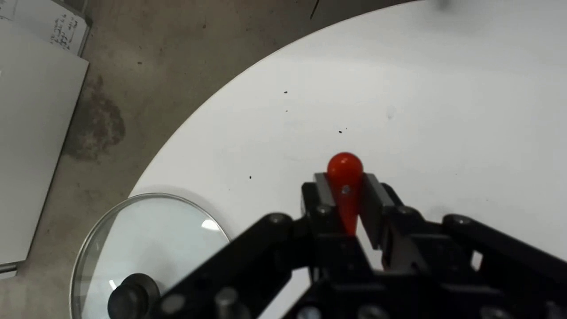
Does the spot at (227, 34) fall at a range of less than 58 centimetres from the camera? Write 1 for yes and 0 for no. 0
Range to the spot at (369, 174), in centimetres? Roughly 16.6 centimetres
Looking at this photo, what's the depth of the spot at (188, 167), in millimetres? Roughly 415 millimetres
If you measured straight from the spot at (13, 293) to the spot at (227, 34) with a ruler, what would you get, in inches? Roughly 56.9 inches
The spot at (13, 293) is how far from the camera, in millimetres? Roughly 1416 millimetres
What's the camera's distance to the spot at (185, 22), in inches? Roughly 52.6 inches
